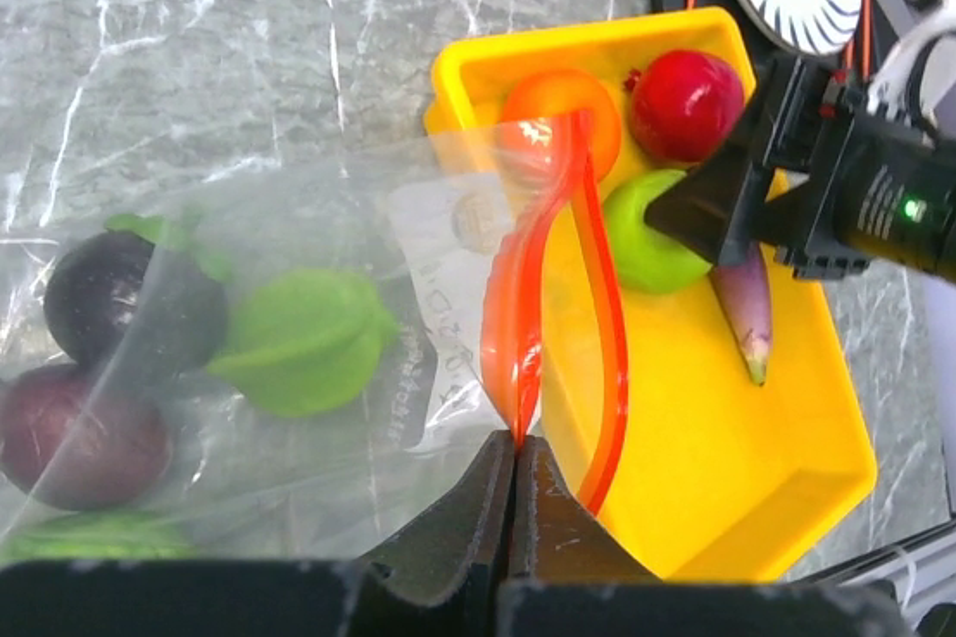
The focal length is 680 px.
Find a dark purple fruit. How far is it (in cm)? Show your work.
Pixel: (81, 447)
Endpoints: (48, 502), (105, 390)
Span in the image = √((105 − 48)² + (502 − 390)²) = 126 px
Actual span ≈ 4.8 cm
Distance from the camera = focal length × actual span ÷ span in the image = 680 × 4.8 ÷ 126 = 25.9 cm
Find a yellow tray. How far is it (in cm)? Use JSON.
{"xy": [737, 473], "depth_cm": 52.3}
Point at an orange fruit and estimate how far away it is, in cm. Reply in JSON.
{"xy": [549, 94], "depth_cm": 38.8}
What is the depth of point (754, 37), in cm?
57.2
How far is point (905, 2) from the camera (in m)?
0.310
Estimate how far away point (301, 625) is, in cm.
3.2
